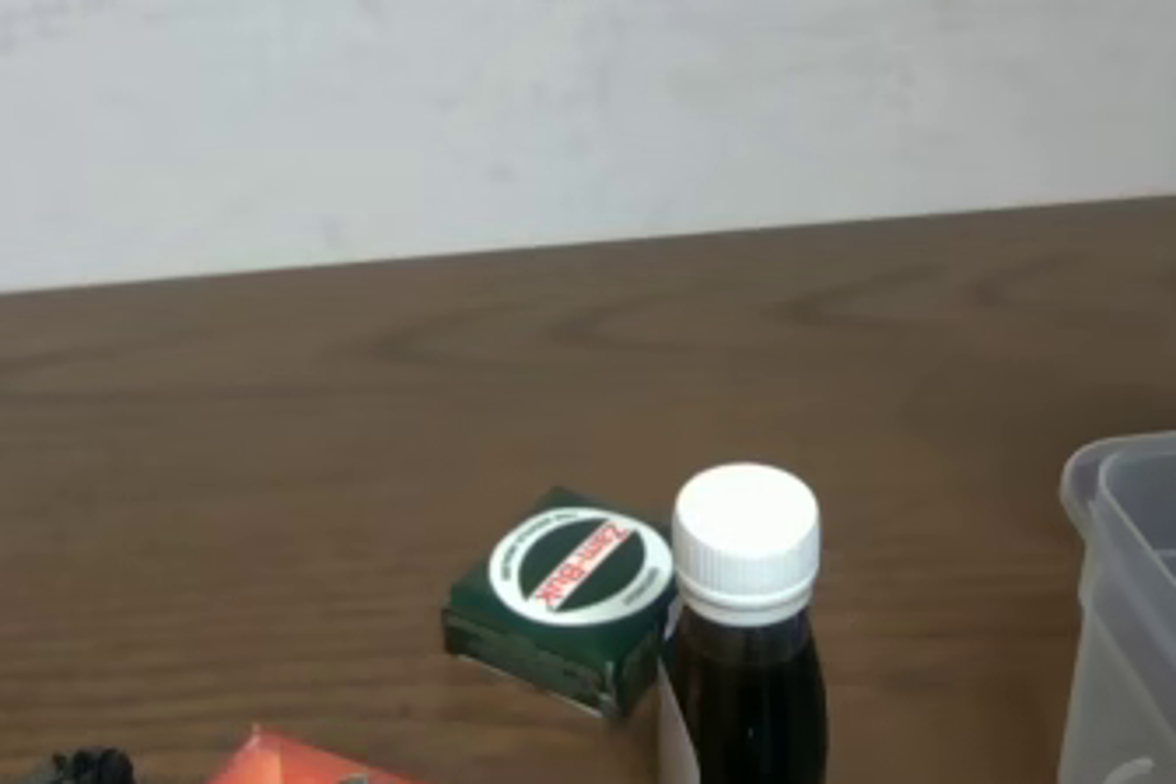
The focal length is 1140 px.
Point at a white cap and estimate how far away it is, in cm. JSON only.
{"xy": [743, 519], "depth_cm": 22.7}
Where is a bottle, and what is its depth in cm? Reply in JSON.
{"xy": [743, 691], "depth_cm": 23.5}
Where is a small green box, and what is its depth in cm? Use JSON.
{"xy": [558, 607], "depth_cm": 33.5}
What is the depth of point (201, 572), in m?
0.394
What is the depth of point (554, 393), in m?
0.491
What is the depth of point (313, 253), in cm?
59.5
